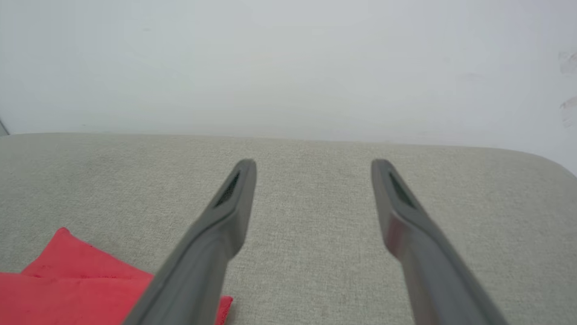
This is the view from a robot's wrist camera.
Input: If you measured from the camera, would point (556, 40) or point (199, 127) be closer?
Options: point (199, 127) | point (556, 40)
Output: point (556, 40)
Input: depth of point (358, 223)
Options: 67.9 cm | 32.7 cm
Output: 32.7 cm
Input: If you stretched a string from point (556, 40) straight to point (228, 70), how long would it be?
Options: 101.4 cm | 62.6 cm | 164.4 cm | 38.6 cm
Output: 62.6 cm
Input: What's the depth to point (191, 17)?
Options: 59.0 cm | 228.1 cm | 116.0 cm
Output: 59.0 cm
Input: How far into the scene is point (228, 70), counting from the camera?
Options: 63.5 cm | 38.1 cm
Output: 63.5 cm
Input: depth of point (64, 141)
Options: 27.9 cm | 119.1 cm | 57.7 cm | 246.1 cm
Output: 57.7 cm
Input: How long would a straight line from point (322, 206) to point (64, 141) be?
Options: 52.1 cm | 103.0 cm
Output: 52.1 cm
